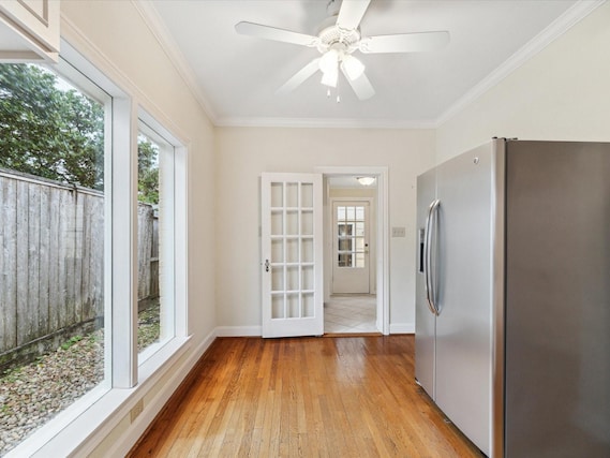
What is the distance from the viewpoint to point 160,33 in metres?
1.98

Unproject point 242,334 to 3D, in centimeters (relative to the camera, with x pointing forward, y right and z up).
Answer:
(358, -74, -125)

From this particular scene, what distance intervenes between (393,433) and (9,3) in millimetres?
2357

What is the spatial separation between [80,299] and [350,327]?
3.11 m

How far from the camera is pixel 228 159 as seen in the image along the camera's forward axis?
3.62 meters

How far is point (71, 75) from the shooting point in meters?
1.41

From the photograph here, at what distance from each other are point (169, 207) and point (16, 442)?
174cm

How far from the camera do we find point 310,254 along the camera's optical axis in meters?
3.63

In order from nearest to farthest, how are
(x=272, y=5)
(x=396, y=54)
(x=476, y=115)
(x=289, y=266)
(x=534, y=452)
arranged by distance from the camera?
(x=534, y=452), (x=272, y=5), (x=396, y=54), (x=476, y=115), (x=289, y=266)

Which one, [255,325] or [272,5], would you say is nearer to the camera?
[272,5]

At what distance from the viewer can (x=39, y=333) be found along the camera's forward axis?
126cm

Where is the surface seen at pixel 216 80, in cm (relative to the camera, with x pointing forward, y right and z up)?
(272, -80, 133)

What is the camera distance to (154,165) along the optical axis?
2.35 m

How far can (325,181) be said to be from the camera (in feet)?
14.7

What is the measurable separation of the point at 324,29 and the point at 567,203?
1627 mm

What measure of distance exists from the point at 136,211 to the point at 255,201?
1921 millimetres

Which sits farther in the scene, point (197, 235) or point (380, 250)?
point (380, 250)

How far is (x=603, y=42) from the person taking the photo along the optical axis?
1718mm

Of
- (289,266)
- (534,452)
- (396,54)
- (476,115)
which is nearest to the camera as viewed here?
(534,452)

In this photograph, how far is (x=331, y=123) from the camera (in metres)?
3.63

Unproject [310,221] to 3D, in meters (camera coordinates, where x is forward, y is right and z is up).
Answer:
(3.62, 0.07, 0.09)

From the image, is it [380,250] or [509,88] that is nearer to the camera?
[509,88]

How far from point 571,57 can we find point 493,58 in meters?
0.56
